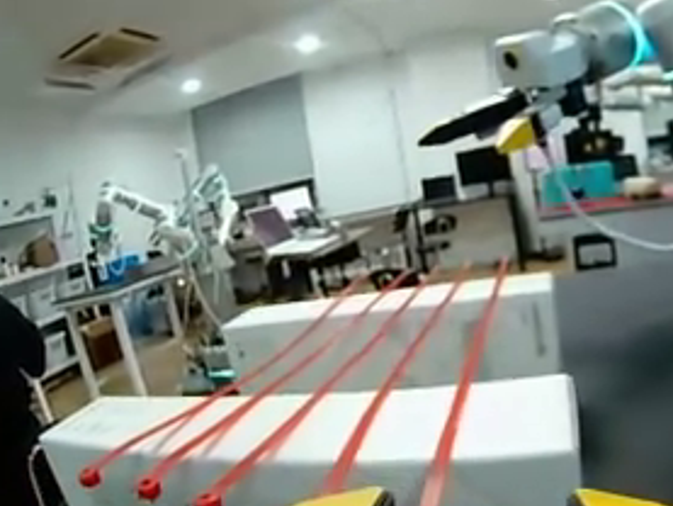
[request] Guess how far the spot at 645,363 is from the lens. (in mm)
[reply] Somewhere near 409mm.
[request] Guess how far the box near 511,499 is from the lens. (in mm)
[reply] Somewhere near 147mm.
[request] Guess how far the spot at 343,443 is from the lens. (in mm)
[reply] Somewhere near 182mm.
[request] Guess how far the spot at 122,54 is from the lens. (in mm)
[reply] Somewhere near 3993mm.
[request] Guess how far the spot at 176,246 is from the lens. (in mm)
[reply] Somewhere near 2916mm.
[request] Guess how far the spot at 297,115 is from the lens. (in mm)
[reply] Somewhere near 5786mm.
